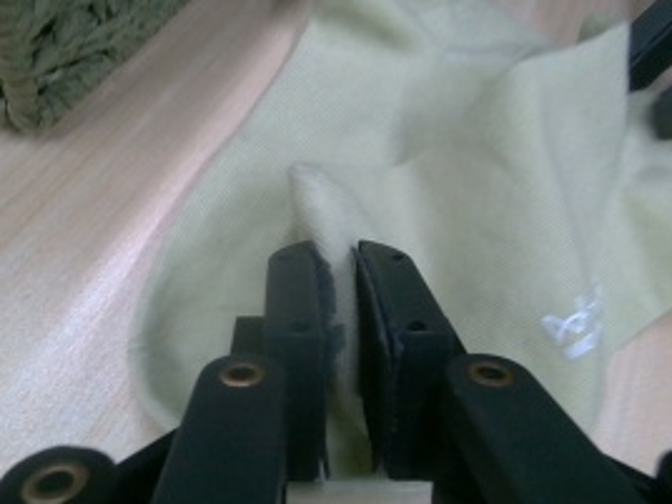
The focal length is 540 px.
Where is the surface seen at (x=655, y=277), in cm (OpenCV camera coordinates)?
(8.3, 0.7, 15.0)

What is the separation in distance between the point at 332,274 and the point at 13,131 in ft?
0.27

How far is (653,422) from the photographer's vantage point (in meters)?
0.14

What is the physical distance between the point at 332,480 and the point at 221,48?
115 mm

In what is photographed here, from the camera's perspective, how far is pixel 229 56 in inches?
5.83

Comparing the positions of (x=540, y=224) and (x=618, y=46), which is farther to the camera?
(x=618, y=46)

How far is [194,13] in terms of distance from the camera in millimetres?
151

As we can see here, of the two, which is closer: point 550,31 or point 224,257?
point 224,257

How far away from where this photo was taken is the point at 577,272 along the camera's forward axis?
4.11 inches

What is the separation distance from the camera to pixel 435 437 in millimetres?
76

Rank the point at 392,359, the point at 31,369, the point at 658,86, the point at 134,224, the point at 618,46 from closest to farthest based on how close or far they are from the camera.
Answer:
the point at 392,359, the point at 31,369, the point at 134,224, the point at 618,46, the point at 658,86

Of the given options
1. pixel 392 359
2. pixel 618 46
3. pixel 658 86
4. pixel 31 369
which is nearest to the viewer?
pixel 392 359

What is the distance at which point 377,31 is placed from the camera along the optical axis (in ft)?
0.54

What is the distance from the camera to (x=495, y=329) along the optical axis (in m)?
0.10

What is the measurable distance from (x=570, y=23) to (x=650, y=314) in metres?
0.12

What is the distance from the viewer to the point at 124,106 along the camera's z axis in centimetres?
12.9

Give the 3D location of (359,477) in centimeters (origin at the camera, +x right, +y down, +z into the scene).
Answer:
(0.4, 3.8, 9.3)

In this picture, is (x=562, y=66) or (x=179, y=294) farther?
(x=562, y=66)

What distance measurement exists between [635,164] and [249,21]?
0.399ft

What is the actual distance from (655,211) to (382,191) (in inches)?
3.15

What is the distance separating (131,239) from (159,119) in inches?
1.37

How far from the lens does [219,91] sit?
141 millimetres

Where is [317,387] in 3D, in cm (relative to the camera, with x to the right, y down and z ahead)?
(-0.3, 1.8, 7.4)
